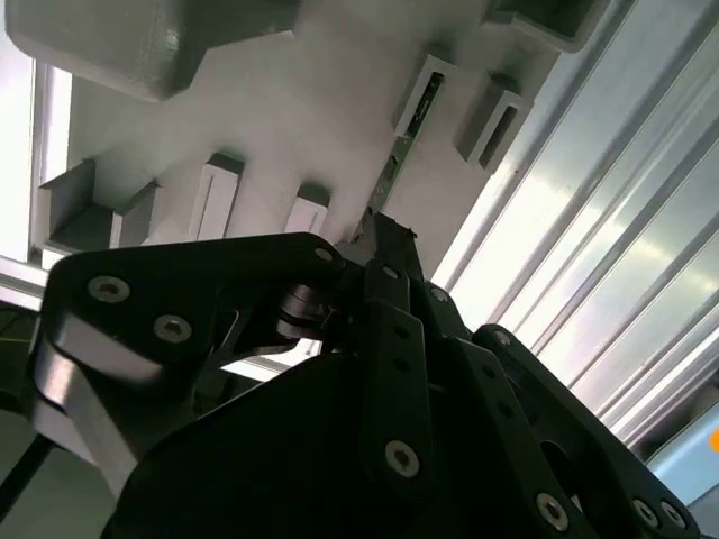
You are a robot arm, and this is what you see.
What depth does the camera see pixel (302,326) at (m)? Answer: I'd estimate 0.11 m.
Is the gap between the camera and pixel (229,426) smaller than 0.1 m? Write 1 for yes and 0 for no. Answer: 1
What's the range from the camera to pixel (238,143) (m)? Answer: Roughly 0.22 m.
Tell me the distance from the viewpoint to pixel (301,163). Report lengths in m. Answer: I'd say 0.23 m.
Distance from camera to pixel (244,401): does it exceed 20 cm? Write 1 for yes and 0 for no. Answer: 0
